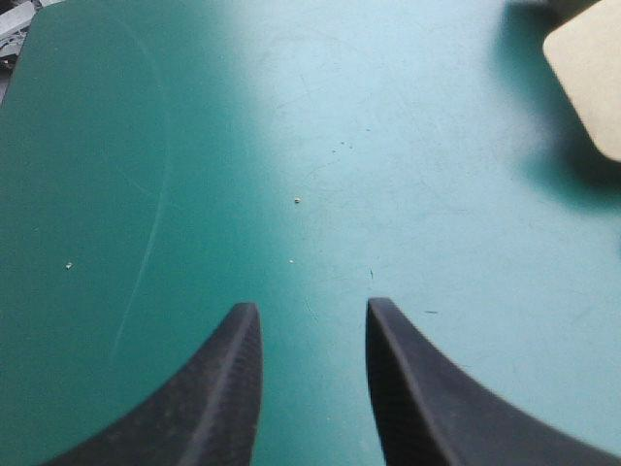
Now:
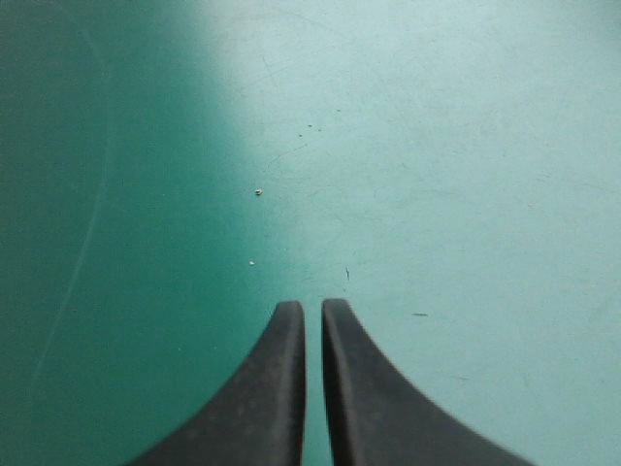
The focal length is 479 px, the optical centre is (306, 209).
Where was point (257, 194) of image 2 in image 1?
[296, 202]
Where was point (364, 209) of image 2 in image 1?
[388, 220]
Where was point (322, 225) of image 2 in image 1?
[351, 232]
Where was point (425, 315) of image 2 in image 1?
[436, 312]
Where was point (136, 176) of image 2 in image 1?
[192, 180]
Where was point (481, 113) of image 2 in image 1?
[494, 138]
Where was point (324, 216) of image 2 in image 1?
[353, 224]
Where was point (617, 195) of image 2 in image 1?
[606, 219]
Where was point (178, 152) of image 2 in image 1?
[227, 161]
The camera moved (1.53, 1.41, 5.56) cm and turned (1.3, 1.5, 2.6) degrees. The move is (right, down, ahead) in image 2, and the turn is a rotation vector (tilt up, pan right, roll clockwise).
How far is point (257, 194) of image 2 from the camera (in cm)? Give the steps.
In image 1: (296, 202)
Lens distortion: small
Corrected for the turn = (296, 202) rotated by (-1.3, -1.5, -2.6) degrees = (283, 214)
Parallax in x = 283 − 257 = 26 px
Pixels from centre = 283 − 306 = -23 px
Depth = (focal length × move right − pixels from centre × move ahead) ÷ parallax = (479 × 1.53 − (-23) × 5.56) ÷ 26 = (732.87 − (-127.88)) ÷ 26 = 860.75 ÷ 26 = 33.1 cm
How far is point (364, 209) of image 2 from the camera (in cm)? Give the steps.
In image 1: (388, 220)
Lens distortion: small
Corrected for the turn = (388, 220) rotated by (-1.3, -1.5, -2.6) degrees = (376, 227)
Parallax in y = 227 − 209 = 18 px
Pixels from centre = 227 − 209 = 18 px
Depth = (focal length × move down − pixels from centre × move ahead) ÷ parallax = (479 × 1.41 − 18 × 5.56) ÷ 18 = (675.39 − 100.08) ÷ 18 = 575.31 ÷ 18 = 32.0 cm
